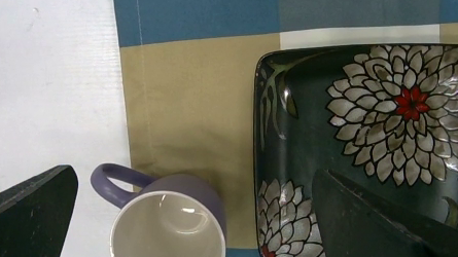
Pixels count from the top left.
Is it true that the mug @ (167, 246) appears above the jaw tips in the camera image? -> Nope.
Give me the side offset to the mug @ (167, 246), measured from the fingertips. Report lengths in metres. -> Maybe 0.030 metres to the left.
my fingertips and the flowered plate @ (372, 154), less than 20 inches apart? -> Yep.
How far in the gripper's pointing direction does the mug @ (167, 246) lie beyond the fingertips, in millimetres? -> 60 millimetres in the pointing direction.
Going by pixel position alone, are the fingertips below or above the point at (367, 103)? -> In the photo, the fingertips are below the point at (367, 103).
